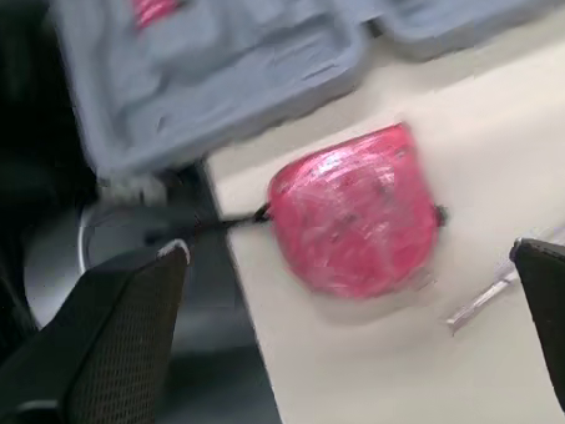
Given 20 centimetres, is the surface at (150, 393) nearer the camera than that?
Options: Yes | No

Yes

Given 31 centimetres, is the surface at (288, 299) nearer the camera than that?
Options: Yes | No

Yes

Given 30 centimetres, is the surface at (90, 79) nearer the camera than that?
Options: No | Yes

Yes

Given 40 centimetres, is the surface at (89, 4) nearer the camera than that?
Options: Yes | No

Yes

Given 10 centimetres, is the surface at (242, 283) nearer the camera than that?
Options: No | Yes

No

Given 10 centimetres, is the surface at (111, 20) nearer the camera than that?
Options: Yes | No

No

